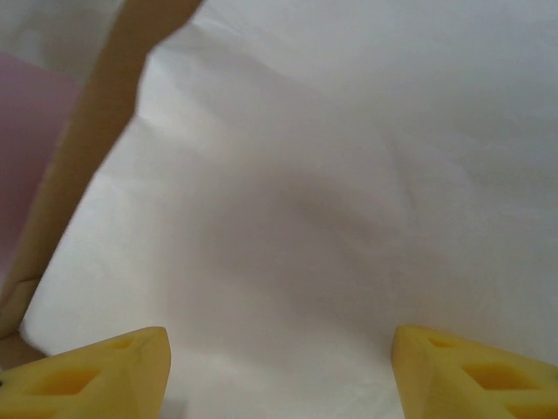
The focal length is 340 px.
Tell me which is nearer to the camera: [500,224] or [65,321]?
[500,224]

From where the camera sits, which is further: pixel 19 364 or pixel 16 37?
pixel 16 37

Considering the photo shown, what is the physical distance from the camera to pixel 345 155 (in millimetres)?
91

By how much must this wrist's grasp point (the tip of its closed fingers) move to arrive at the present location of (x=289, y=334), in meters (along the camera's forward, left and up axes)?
(0.001, -0.002, 0.002)

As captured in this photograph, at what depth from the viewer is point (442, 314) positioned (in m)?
0.085

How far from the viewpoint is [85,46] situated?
159 millimetres

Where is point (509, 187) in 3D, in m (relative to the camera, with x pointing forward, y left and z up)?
(0.083, -0.056, 0.006)

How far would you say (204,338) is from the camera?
100mm

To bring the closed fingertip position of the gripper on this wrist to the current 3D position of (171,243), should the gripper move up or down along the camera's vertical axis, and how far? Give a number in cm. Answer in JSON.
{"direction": "up", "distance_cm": 2.6}

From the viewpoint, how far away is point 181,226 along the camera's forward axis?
0.099 m

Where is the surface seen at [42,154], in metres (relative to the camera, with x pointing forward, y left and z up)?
(0.118, 0.082, 0.020)

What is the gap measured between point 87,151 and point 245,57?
54mm

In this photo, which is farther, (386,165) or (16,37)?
(16,37)

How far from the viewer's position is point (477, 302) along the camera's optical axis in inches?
3.25

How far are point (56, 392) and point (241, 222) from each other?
56 millimetres

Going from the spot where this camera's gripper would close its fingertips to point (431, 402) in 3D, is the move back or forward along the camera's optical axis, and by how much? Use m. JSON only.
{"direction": "back", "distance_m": 0.021}

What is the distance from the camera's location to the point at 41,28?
0.538ft

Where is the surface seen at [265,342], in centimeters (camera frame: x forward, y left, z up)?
(9.6, 0.4, -3.6)

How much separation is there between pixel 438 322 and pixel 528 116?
5.5 centimetres

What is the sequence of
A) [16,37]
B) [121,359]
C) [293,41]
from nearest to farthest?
[121,359]
[293,41]
[16,37]

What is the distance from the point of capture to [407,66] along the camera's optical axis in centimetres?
9.0

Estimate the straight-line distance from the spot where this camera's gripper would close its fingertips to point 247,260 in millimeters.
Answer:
24

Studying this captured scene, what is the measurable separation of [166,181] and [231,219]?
0.022 metres

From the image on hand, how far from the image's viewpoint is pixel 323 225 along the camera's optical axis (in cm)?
9.2

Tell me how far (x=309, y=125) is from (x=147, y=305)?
7.0 cm

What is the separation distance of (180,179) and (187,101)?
0.022 metres

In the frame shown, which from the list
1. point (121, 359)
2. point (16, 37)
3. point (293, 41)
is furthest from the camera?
point (16, 37)
